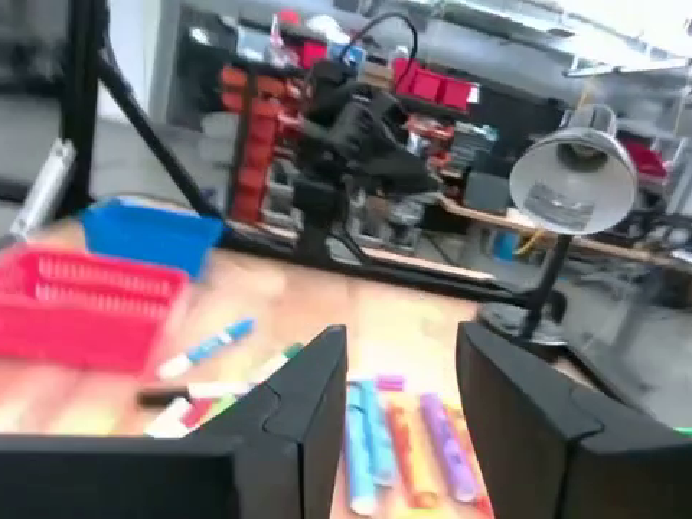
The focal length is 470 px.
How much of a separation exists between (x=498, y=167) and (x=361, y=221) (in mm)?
755

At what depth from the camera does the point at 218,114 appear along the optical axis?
2.656 m

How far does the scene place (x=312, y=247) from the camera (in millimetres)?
733

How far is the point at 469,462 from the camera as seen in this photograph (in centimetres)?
37.6

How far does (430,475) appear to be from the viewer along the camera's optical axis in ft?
1.172

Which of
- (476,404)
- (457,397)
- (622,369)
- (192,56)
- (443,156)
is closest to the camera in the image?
(476,404)

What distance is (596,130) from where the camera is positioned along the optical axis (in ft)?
1.628

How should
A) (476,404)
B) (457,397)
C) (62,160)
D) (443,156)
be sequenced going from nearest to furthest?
(476,404) → (457,397) → (62,160) → (443,156)

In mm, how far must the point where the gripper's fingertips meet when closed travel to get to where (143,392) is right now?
318

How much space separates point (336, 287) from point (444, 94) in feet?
5.878

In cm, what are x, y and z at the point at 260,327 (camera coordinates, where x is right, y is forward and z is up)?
(-9.4, 51.1, -7.5)

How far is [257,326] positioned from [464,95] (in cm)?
200.4

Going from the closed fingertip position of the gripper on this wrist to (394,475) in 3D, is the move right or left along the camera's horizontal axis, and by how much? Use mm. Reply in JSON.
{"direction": "right", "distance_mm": 24}

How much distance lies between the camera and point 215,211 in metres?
0.707

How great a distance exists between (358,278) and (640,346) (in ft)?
10.822

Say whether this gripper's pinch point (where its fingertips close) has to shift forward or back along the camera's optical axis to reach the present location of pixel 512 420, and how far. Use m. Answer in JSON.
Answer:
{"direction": "back", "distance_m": 0.034}

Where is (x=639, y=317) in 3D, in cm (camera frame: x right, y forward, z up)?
(178.9, 278.7, -35.6)

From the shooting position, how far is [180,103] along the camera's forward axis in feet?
15.585

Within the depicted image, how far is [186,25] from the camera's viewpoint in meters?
4.536

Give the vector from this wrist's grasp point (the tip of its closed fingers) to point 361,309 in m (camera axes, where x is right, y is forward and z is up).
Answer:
(0.008, 0.516, -0.048)

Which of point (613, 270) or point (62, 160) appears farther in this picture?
point (613, 270)

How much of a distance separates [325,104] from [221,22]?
454.0cm

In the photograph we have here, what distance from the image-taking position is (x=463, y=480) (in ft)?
1.133

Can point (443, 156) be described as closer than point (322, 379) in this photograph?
No

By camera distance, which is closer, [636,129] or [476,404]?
[476,404]

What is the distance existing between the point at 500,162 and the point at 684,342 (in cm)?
246.0

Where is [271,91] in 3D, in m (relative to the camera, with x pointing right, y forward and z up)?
(-0.400, 2.512, 0.906)
